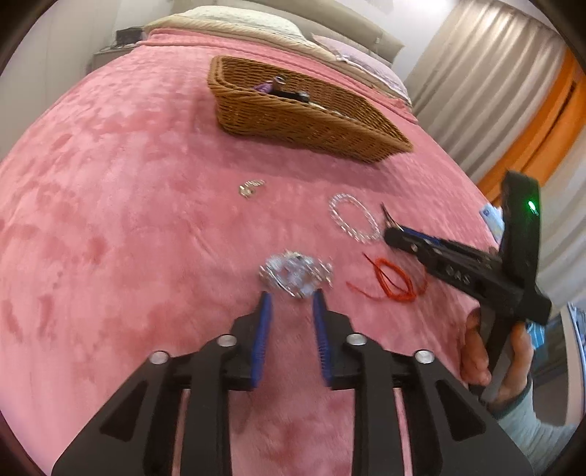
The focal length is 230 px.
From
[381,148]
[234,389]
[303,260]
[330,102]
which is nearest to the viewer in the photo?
[234,389]

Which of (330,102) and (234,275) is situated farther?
(330,102)

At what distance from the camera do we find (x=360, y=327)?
14.0 cm

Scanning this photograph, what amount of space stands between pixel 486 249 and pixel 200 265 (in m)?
0.57

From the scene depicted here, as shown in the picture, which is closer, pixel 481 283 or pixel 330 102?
pixel 481 283

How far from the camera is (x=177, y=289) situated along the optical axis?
0.11m

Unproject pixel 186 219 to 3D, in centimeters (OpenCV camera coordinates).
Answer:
(-7.0, -1.5, 13.5)

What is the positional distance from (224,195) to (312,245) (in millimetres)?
76

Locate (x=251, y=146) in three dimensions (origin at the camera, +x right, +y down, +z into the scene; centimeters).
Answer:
(-4.2, -9.8, 21.4)

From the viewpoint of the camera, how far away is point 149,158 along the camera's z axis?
0.15 m

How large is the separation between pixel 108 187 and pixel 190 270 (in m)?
0.10

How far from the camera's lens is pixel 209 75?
16.7 cm

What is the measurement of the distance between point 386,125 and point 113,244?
0.39 m

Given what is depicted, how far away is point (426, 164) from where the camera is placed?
1.653 feet

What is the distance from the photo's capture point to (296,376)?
0.11m

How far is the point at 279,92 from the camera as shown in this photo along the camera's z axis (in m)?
0.24

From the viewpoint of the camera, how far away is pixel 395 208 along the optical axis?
261mm
